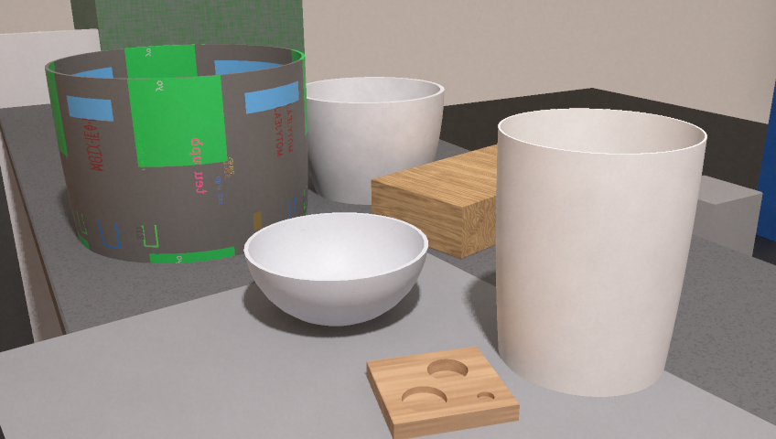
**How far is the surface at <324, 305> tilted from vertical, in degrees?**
24°

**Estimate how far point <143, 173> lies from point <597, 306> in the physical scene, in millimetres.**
394 mm

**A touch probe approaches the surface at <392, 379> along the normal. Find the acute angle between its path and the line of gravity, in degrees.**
0°

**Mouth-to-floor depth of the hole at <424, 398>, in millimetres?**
5 mm

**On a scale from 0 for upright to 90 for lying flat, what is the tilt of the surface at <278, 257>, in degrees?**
29°

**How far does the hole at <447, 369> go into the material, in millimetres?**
9 mm

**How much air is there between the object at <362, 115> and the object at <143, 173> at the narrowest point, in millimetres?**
7 mm

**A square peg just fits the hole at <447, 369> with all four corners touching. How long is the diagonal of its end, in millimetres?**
26 mm

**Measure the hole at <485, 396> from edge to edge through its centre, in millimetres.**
10 mm

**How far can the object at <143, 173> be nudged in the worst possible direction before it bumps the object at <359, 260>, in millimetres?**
74 mm

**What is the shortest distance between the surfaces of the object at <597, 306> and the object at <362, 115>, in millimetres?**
268 mm

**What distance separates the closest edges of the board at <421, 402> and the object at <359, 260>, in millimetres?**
45 mm

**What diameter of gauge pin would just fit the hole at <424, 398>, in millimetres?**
27 mm

